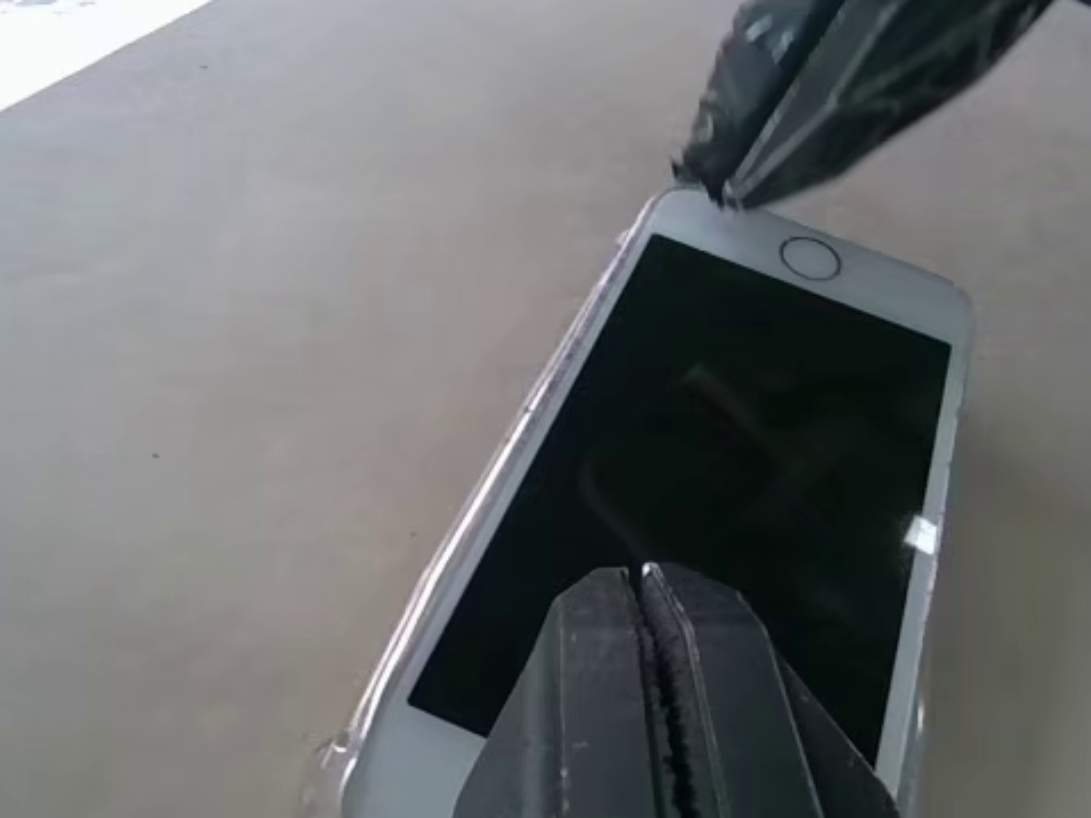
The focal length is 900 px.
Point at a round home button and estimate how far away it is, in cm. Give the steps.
Position in the image: (814, 258)
Endpoints: (782, 257), (839, 257)
Span in pixels = 839 − 782 = 57 px
Physical span ≈ 1.0 cm
Distance = focal length × physical span / span in pixels = 900 × 1.0 / 57 = 15.8 cm
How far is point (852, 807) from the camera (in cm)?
6.1
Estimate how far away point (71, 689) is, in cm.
10.3
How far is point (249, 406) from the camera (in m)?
0.13
